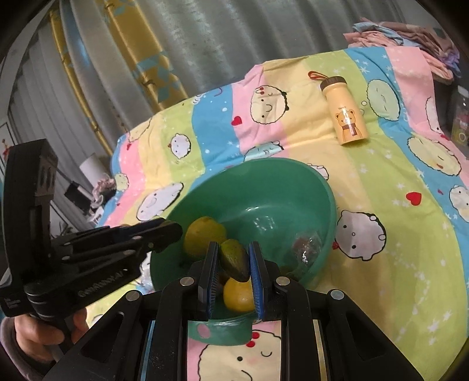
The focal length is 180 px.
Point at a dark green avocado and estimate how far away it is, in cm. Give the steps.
Position in the image: (234, 258)
Endpoints: (232, 238), (236, 280)
Apparent size = sqrt((236 - 232)^2 + (280 - 238)^2) = 42 px
Actual size: about 2.7 cm
Distance from the camera = focal length * actual size / apparent size = 180 * 2.7 / 42 = 11.6 cm
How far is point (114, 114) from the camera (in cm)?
86.6
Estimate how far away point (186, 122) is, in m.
0.468
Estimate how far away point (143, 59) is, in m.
0.652
